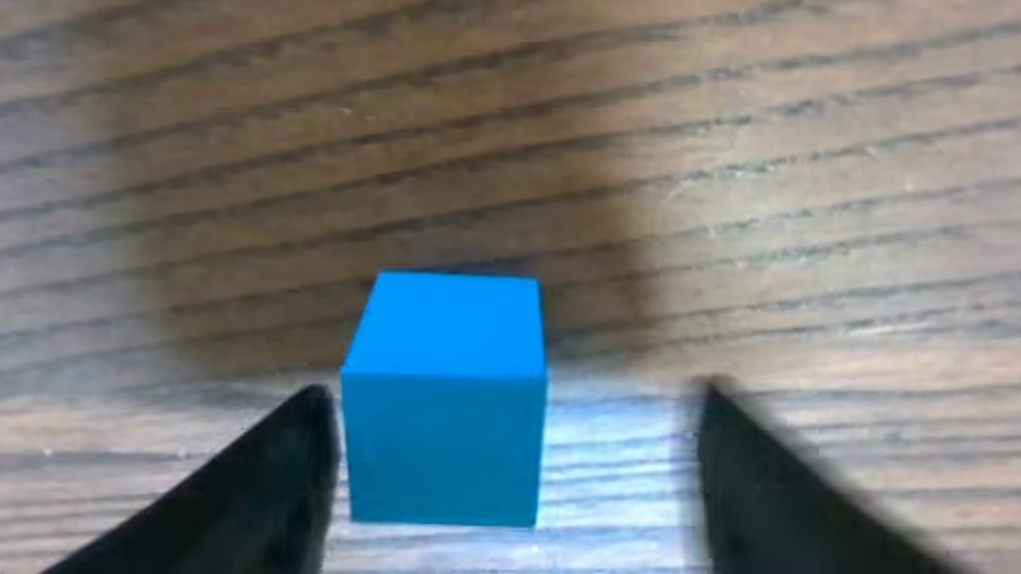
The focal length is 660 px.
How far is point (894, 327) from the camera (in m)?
0.11
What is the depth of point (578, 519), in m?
0.12
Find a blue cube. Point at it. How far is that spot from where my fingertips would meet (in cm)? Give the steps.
Where the fingertips would meet: pixel (498, 422), depth: about 9.9 cm
Blue cube: pixel (444, 395), depth: about 8.2 cm
Ahead = object depth - fingertip depth = 8.2 - 9.9 = -1.7 cm
Right of the fingertips: about -0.7 cm
Down from the fingertips: about -0.9 cm
Straight-line distance = sqrt(ahead^2 + right^2 + down^2) = sqrt((-1.7)^2 + (-0.7)^2 + (-0.9)^2) = 2.0 cm
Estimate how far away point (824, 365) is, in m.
0.11
